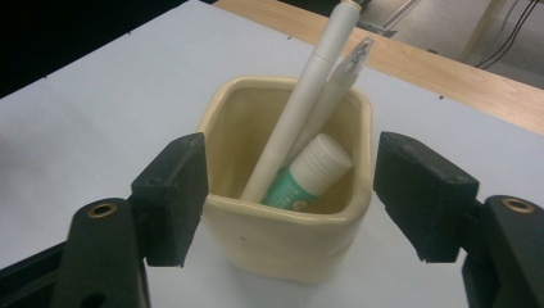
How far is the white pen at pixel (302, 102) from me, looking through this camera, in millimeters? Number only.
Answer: 140
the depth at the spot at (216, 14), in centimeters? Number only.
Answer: 41.7
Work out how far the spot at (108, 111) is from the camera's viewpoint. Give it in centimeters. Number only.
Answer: 30.7
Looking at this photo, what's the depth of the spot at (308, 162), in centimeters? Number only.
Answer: 15.2
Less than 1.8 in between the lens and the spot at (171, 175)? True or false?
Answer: false
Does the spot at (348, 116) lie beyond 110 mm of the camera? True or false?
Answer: true
